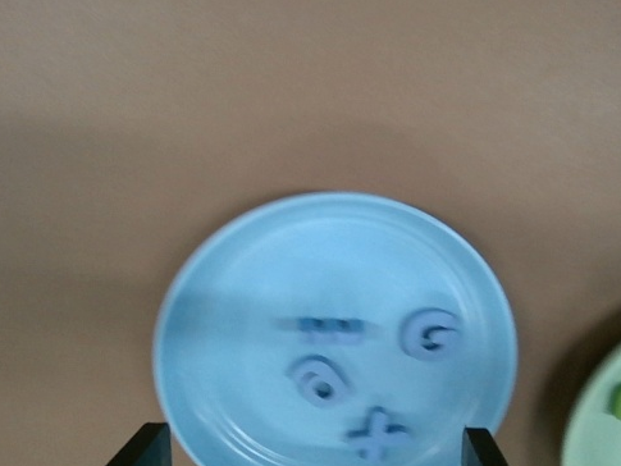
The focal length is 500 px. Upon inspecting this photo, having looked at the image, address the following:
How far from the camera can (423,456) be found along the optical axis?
11.62 inches

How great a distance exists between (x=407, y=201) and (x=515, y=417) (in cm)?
15.6

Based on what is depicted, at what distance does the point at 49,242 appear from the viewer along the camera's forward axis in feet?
0.927

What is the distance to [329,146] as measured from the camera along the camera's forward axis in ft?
0.879

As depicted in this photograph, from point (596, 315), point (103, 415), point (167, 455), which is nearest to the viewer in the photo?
point (167, 455)

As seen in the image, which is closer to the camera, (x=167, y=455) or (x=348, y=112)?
(x=167, y=455)

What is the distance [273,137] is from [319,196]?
0.045m

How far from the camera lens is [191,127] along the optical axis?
0.879 feet

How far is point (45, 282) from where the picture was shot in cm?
28.7

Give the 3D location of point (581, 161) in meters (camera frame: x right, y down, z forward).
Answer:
(0.150, -0.039, 0.265)

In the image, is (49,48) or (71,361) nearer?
(49,48)

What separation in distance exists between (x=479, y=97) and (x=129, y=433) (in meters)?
0.283

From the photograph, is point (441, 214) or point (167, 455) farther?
point (441, 214)

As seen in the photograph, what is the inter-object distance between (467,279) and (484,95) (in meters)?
0.099

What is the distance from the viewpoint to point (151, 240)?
281 millimetres

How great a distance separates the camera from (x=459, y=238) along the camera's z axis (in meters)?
0.249

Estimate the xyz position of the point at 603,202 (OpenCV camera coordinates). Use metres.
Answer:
(0.166, -0.017, 0.269)

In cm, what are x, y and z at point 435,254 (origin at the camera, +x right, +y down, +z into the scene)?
(6.9, 1.2, 26.9)

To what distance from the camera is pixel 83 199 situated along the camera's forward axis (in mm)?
277

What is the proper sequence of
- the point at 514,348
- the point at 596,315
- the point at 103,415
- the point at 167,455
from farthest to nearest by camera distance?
the point at 103,415, the point at 596,315, the point at 514,348, the point at 167,455

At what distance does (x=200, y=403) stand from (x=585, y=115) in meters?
0.268

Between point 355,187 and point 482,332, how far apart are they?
110 millimetres

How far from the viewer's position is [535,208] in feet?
0.890
